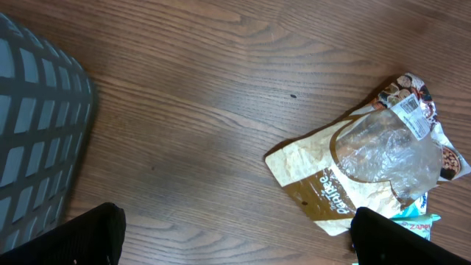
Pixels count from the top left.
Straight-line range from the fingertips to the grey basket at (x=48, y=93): 182 millimeters.
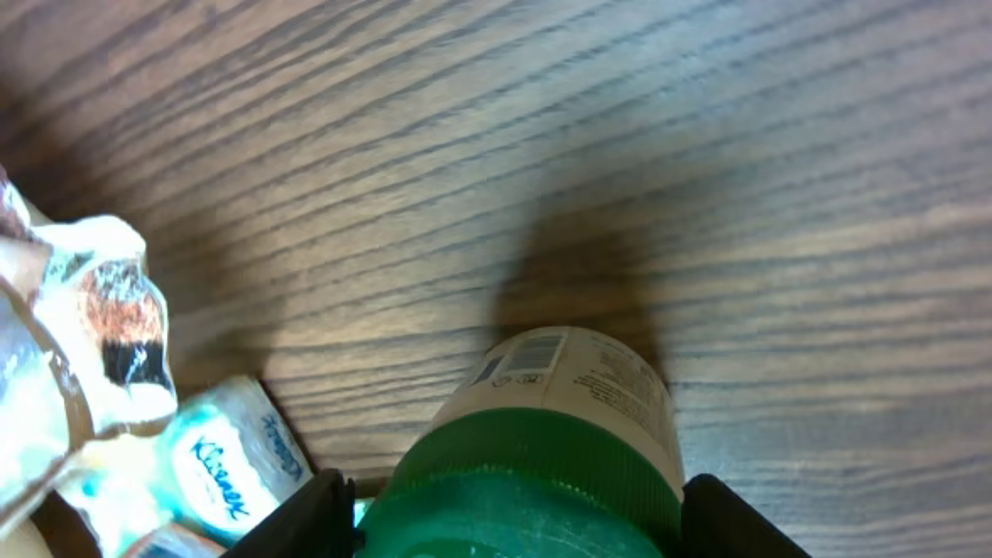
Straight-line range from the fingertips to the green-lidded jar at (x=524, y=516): 15 millimeters.
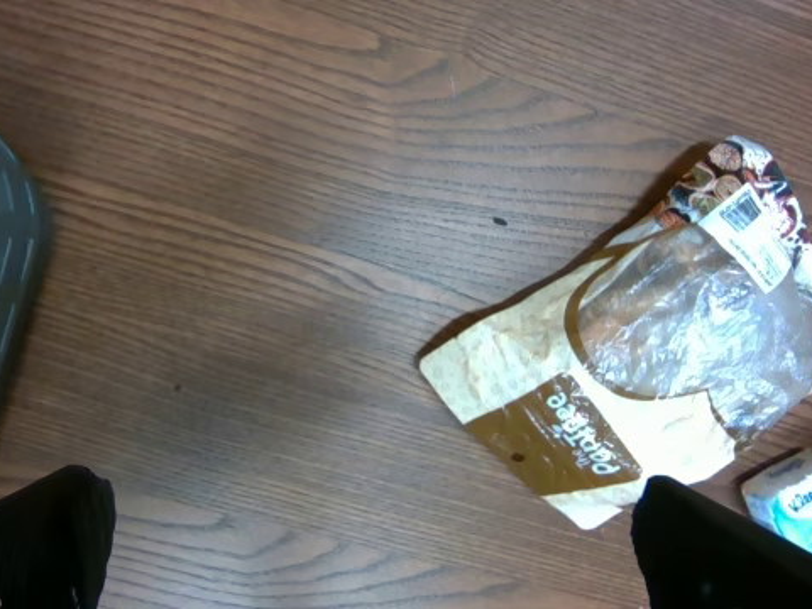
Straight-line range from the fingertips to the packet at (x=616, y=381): 223 millimeters.
